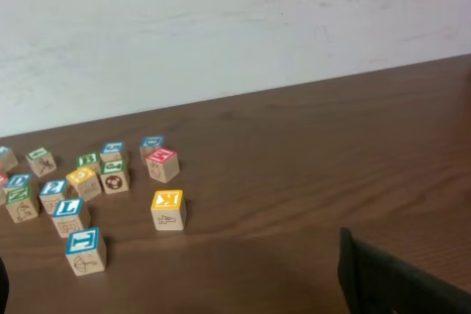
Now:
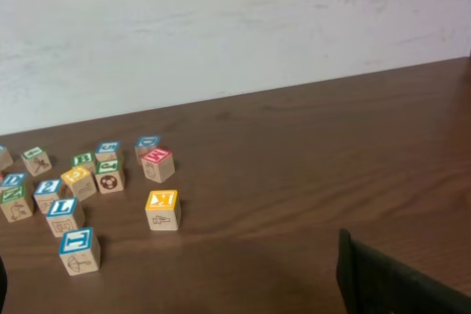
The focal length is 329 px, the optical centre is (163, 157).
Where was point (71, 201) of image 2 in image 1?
[76, 201]
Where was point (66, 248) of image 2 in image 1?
[72, 249]
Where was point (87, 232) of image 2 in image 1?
[93, 233]
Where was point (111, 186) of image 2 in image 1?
[116, 186]
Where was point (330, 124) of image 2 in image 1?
[334, 123]
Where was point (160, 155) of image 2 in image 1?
[164, 155]
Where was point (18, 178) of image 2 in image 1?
[23, 179]
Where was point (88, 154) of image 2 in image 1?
[93, 155]
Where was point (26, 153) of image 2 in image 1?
[31, 154]
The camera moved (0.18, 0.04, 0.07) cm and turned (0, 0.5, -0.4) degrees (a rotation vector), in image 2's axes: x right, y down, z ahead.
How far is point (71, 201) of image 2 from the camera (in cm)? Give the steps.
In image 1: (76, 201)
Lens distortion: small
Corrected for the turn = (76, 201) rotated by (0, -0.5, 0.4) degrees = (73, 200)
Disparity in x = 73 - 71 = 2 px, too small to triangulate
Depth by eye ≈ 36.2 cm
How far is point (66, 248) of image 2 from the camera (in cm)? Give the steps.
In image 1: (72, 249)
Lens distortion: small
Corrected for the turn = (72, 249) rotated by (0, -0.5, 0.4) degrees = (68, 249)
Disparity in x = 68 - 66 = 2 px, too small to triangulate
Depth by eye ≈ 30.2 cm
